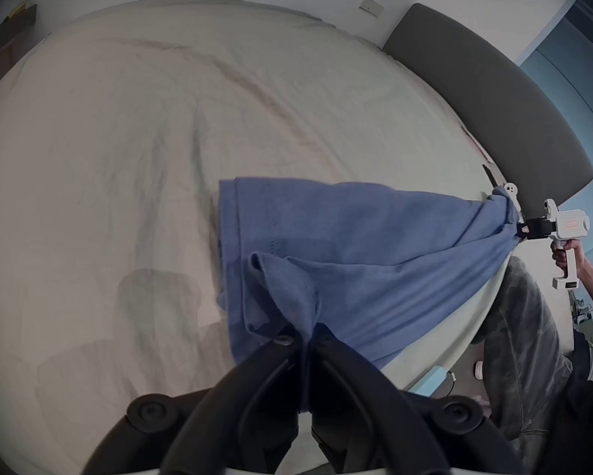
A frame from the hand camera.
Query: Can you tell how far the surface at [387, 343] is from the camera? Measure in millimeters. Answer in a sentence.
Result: In this image, the depth of the surface at [387, 343] is roughly 152 millimeters.
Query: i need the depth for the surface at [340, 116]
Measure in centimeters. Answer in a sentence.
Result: Along the camera's viewing axis, the surface at [340, 116] is 24.3 centimeters out.
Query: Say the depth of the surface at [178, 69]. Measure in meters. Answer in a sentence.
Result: The range from the camera to the surface at [178, 69] is 0.184 meters.
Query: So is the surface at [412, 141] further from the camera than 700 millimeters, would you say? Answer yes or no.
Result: No
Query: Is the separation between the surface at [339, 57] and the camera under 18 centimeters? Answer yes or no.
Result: No
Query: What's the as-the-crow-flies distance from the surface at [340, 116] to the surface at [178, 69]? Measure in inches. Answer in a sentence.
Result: The distance of the surface at [340, 116] from the surface at [178, 69] is about 8.6 inches.
